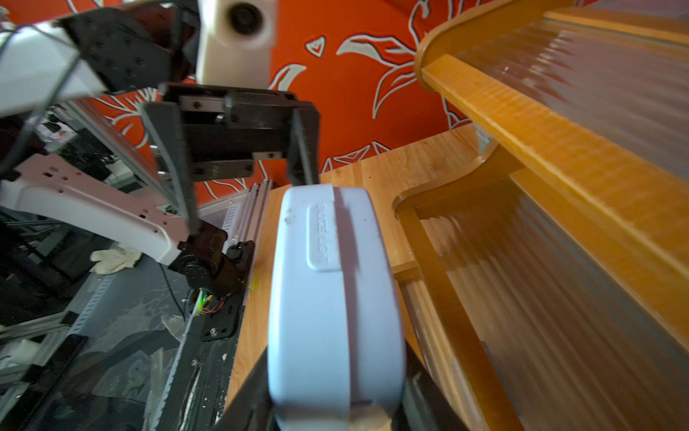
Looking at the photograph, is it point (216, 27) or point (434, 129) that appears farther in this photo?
point (434, 129)

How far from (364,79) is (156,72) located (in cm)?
43.8

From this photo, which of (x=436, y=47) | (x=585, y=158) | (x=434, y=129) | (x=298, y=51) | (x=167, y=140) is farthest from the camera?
(x=434, y=129)

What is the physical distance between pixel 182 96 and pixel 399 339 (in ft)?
0.618

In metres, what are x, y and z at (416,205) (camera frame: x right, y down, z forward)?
(0.088, -0.005, 0.269)

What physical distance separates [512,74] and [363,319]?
0.156 meters

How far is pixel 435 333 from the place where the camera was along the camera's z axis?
327 millimetres

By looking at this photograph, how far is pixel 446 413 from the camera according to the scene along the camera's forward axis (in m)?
0.059

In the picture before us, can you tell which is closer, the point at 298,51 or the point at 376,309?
the point at 376,309

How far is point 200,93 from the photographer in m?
0.171

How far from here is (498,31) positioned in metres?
0.171

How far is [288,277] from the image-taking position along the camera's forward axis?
72 millimetres

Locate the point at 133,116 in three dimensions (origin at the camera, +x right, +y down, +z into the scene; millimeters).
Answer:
(-492, -212, 582)

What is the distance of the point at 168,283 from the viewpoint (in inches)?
22.76

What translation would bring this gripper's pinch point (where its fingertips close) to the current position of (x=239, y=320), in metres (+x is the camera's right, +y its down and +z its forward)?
(-0.182, 0.140, 0.351)

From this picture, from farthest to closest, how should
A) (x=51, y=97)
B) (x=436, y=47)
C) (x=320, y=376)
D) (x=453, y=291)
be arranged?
(x=51, y=97) > (x=453, y=291) > (x=436, y=47) > (x=320, y=376)

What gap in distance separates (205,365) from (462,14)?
0.544 meters

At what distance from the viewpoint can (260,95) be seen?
7.27 inches

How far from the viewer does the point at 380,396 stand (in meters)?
0.064

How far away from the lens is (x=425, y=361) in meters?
0.307

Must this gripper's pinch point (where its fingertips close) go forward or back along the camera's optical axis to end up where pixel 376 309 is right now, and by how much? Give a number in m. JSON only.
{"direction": "back", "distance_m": 0.025}

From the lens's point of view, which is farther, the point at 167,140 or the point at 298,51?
the point at 298,51

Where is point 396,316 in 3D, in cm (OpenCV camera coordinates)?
(1.7, 2.9, 7.0)

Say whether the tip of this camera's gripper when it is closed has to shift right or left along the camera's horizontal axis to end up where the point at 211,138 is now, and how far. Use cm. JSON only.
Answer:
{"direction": "left", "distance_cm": 9.6}

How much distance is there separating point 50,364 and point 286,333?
810 mm

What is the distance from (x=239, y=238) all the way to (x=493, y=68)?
1.925 ft

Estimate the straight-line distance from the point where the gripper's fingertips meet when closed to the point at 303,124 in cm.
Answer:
15.2
